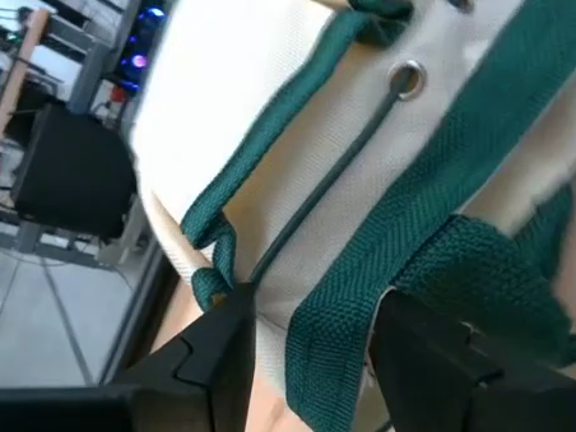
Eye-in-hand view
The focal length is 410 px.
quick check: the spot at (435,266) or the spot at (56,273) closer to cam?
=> The spot at (435,266).
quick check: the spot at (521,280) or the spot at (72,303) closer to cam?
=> The spot at (521,280).
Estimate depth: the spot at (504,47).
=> 119 mm.
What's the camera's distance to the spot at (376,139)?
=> 121 mm.
